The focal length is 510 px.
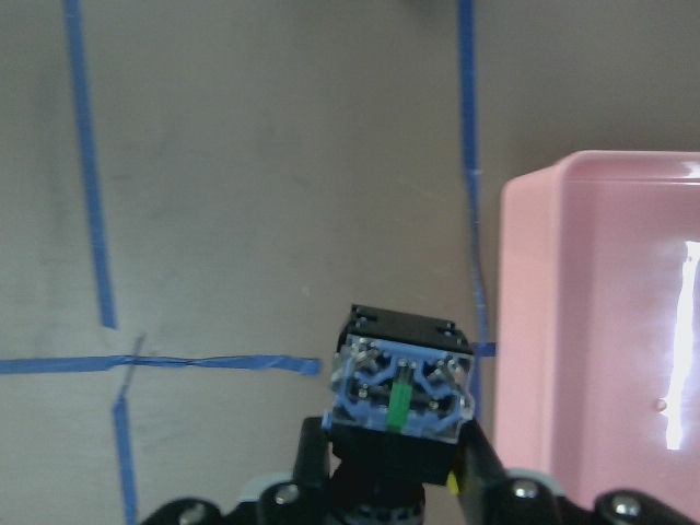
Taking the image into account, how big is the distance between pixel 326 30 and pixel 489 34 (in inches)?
3.89

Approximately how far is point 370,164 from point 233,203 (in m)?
0.089

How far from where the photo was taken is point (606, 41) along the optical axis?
1.017ft

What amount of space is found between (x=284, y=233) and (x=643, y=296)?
0.777ft

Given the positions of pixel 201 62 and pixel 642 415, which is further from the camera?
pixel 642 415

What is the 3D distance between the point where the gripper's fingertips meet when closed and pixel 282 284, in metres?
0.182

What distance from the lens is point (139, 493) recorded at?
1.134ft

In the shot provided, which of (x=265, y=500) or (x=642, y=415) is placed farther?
(x=642, y=415)

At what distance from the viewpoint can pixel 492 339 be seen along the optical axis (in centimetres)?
33.6

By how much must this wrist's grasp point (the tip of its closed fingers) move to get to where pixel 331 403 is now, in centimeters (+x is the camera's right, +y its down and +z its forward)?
(-2.5, 3.1, 16.4)

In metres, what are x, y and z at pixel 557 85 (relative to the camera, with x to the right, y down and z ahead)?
(0.127, -0.110, 0.313)

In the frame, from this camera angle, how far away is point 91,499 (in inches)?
13.60

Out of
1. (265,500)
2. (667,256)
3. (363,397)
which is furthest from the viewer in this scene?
(667,256)

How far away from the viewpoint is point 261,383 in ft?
1.103

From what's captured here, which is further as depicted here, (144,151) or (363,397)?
(144,151)

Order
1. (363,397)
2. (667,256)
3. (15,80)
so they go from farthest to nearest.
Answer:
(667,256) > (15,80) > (363,397)

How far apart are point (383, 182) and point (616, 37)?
0.167 metres

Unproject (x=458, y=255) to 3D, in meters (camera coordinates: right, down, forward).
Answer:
(0.069, -0.006, 0.327)

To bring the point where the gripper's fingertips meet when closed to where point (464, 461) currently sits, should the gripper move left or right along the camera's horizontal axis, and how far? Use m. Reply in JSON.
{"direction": "right", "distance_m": 0.018}

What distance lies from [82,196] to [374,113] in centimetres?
18.9

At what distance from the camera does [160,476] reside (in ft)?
1.129

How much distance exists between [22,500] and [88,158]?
9.36 inches

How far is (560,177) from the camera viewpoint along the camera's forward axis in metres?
0.228

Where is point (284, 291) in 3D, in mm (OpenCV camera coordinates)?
(-43, 18, 328)

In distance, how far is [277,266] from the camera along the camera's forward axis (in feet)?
1.067

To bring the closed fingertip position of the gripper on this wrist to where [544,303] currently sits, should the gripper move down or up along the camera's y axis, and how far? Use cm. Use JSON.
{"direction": "up", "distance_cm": 3.9}

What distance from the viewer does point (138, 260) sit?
323 mm
